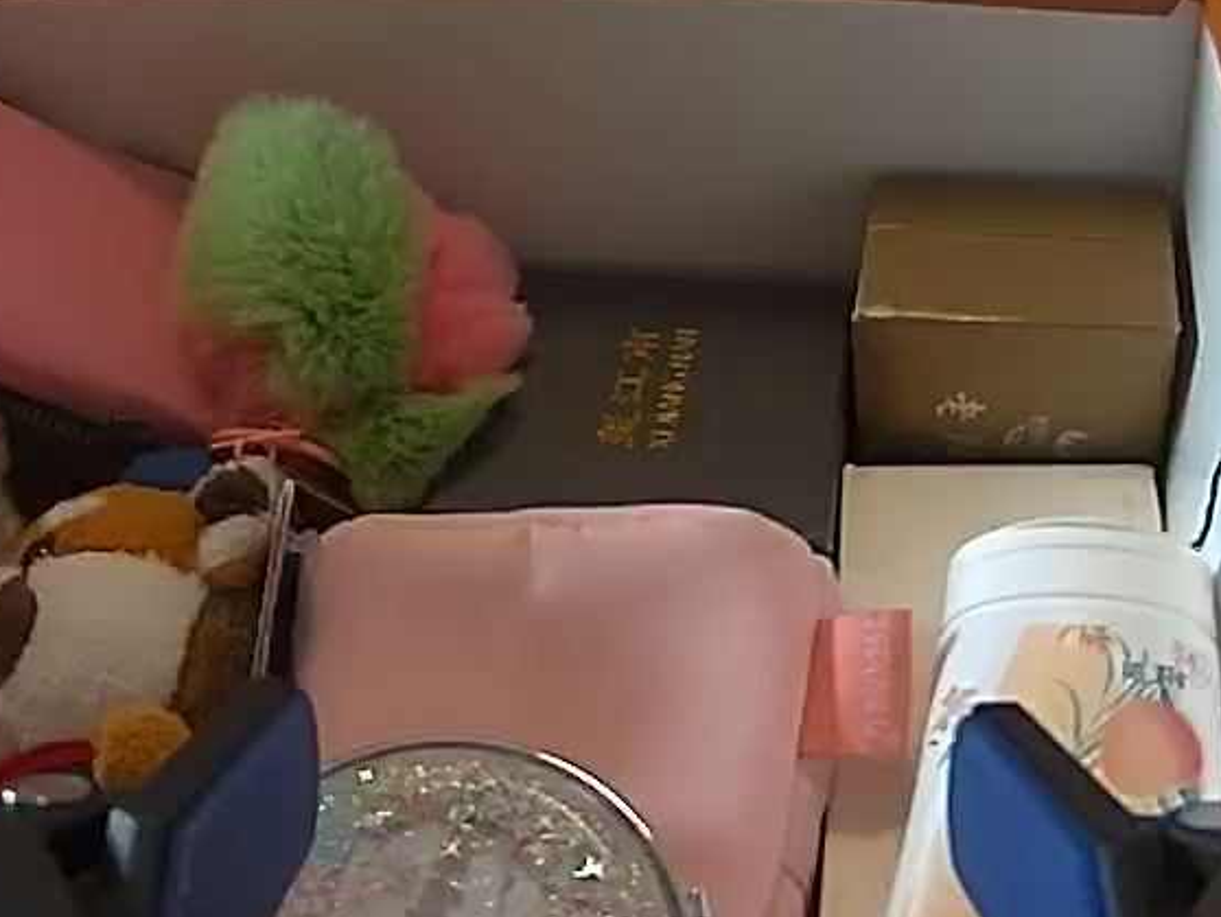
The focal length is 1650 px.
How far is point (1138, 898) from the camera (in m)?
0.093
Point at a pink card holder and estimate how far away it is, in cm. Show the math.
Position in the image: (672, 651)
Opposite edges: (353, 521), (825, 799)
Span in pixels = √((825 - 353)² + (799 - 521)²) = 548 px
Actual span ≈ 8.7 cm
Distance from the camera = focal length × actual span / span in pixels = 1650 × 8.7 / 548 = 26.2 cm
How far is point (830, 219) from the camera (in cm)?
33.5
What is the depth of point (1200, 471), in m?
0.275
